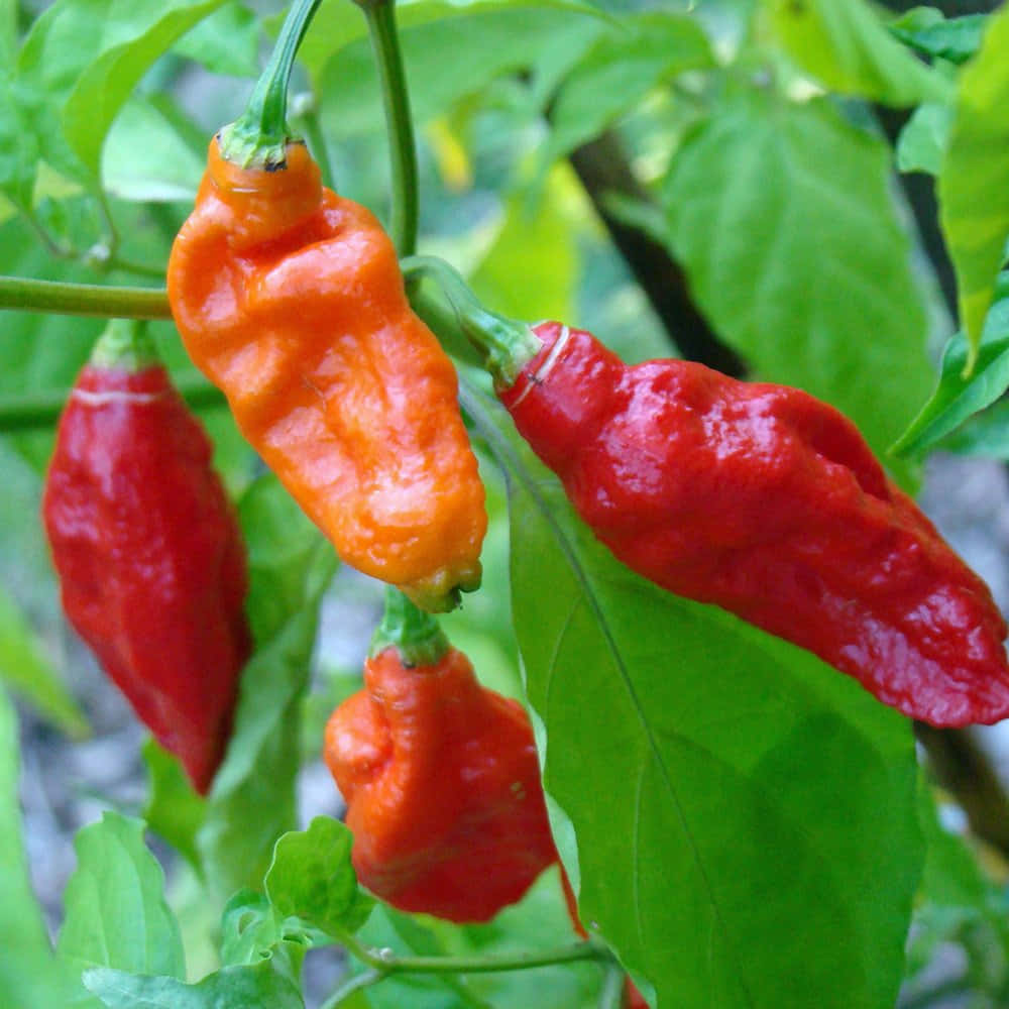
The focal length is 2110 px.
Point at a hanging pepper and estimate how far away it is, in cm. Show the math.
Pixel: (147, 548)
Opposite edges: (107, 330), (204, 790)
Size in the image = sqrt((204 - 107)^2 + (790 - 330)^2) = 470 px
Actual size ≈ 6.4 cm
Depth = focal length * actual size / size in the image = 2110 * 6.4 / 470 = 28.7 cm
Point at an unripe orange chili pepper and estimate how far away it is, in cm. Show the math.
Pixel: (333, 372)
Opposite edges: (212, 142), (454, 598)
Size in the image = sqrt((454 - 212)^2 + (598 - 142)^2) = 516 px
Actual size ≈ 5.7 cm
Depth = focal length * actual size / size in the image = 2110 * 5.7 / 516 = 23.3 cm
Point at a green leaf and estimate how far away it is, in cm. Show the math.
Pixel: (266, 689)
Opposite edges: (236, 889), (291, 498)
Size in the image = sqrt((291 - 236)^2 + (889 - 498)^2) = 395 px
Actual size ≈ 5.6 cm
Depth = focal length * actual size / size in the image = 2110 * 5.6 / 395 = 29.9 cm
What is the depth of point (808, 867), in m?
0.247
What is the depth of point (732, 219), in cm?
33.1
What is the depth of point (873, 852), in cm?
24.9
